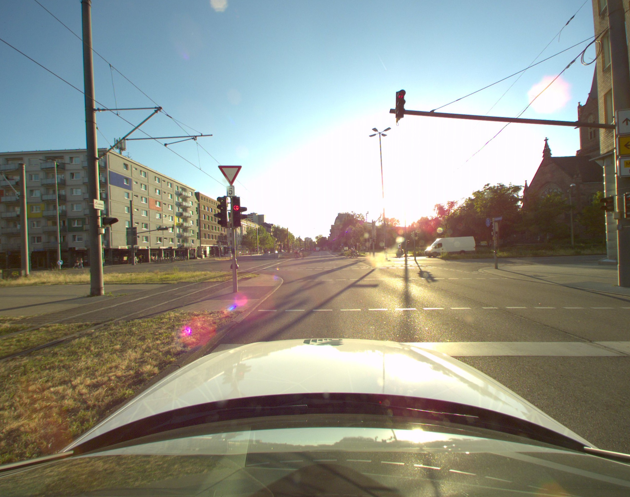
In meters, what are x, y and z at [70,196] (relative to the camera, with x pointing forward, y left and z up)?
(44.19, 44.03, 9.35)

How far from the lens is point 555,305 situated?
19.6 ft

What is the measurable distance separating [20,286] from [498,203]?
179ft

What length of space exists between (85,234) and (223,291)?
5173 cm

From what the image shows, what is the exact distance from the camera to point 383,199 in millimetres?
26812

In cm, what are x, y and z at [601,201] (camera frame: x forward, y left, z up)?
(842, -1035, 166)

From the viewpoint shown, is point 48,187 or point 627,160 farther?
point 48,187

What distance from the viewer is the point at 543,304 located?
6083 mm

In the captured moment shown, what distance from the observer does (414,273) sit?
46.4 feet

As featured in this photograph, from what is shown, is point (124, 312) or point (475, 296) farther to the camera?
point (475, 296)

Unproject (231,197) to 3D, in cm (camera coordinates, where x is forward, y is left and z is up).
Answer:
(884, 304, 182)

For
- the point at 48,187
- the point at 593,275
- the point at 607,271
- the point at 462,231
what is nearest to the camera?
the point at 593,275

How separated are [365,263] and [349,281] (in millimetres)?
12663

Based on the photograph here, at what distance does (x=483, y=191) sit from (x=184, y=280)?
50.2m

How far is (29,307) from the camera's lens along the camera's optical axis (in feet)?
24.5

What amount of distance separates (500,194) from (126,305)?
1917 inches

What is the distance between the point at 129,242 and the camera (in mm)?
44619

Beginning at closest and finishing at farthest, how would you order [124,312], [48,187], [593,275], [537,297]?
[124,312]
[537,297]
[593,275]
[48,187]

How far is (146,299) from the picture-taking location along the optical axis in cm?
838

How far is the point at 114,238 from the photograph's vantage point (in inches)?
1771

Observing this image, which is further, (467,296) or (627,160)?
(627,160)

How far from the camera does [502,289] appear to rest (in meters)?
8.41

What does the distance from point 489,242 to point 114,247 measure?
3322 inches
